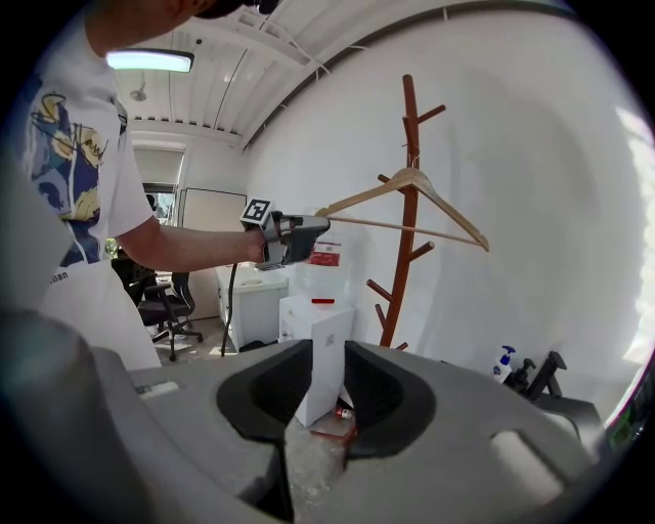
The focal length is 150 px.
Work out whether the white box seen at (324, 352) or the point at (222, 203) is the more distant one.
point at (222, 203)
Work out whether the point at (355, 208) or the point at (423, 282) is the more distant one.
point at (355, 208)
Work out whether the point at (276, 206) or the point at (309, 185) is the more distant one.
point at (276, 206)
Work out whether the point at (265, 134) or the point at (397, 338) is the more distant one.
point at (265, 134)
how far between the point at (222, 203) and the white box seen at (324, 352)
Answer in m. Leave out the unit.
2.381
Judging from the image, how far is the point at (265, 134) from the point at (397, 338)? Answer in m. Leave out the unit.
2.607
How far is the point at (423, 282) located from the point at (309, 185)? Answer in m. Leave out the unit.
0.927
